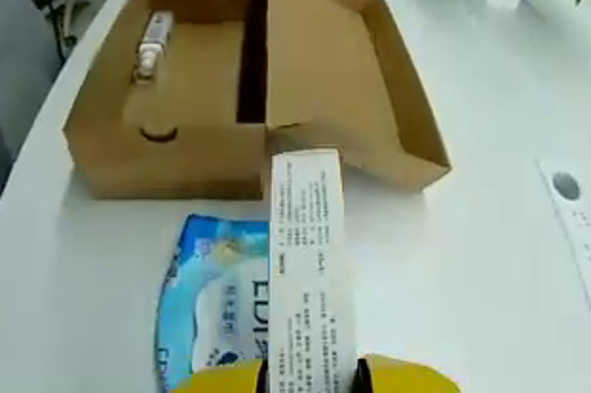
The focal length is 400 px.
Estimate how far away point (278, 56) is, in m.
0.33
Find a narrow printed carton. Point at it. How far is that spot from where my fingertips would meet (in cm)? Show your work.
Where the fingertips would meet: at (349, 348), depth ~ 12.8 cm
Narrow printed carton: at (310, 297), depth ~ 12.2 cm
Forward = object depth - fingertip depth = 12.2 - 12.8 = -0.6 cm
Right of the fingertips ~ -1.3 cm
Down from the fingertips ~ -2.0 cm
Total distance = sqrt(forward**2 + right**2 + down**2) = sqrt((-0.6)**2 + (-1.3)**2 + (-2.0)**2) = 2.5 cm
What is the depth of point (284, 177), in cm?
15.3
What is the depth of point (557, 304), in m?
0.31
